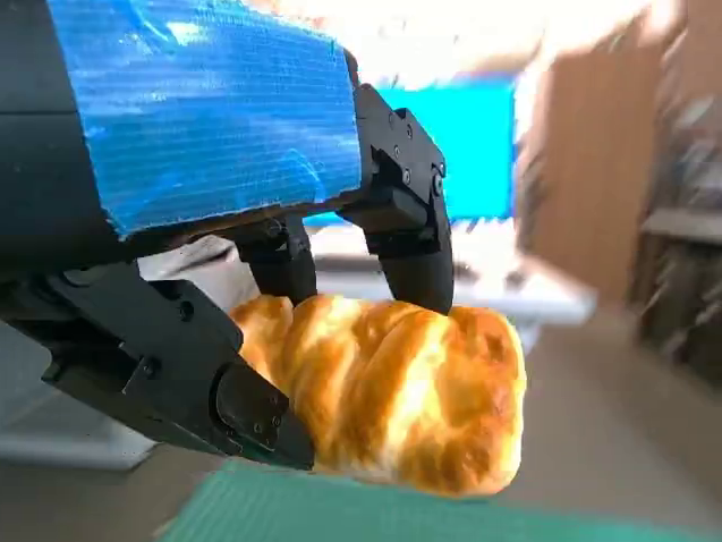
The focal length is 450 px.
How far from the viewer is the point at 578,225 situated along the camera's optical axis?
334.7cm

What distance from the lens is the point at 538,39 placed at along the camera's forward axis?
11.242 feet

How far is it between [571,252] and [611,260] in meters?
0.33

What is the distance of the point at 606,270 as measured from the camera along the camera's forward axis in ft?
10.45

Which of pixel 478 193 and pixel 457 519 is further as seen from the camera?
pixel 478 193

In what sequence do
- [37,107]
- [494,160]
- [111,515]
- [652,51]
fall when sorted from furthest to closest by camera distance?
[652,51] → [494,160] → [111,515] → [37,107]

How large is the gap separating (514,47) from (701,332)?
2.46m

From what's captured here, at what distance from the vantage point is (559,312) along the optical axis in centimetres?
105.5

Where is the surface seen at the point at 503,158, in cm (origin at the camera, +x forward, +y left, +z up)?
(100.8, -32.4, 25.6)

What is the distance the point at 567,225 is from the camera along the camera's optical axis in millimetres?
3439

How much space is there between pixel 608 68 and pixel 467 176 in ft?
9.26

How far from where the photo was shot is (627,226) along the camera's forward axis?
3.00m

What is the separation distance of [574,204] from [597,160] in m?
0.36

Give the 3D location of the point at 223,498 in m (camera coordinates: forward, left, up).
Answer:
(0.368, 0.115, -0.190)

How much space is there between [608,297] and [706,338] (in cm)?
98.9

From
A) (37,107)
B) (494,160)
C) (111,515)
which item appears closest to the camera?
(37,107)

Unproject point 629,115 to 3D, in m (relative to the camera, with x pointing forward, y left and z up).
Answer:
(2.954, -1.796, 1.042)

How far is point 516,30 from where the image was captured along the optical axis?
11.312 feet

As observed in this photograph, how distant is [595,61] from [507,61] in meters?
0.64

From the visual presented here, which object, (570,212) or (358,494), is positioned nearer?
(358,494)

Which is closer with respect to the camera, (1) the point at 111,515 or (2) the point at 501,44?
(1) the point at 111,515

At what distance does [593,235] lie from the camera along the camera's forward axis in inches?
128.01

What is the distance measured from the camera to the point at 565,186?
11.228 ft
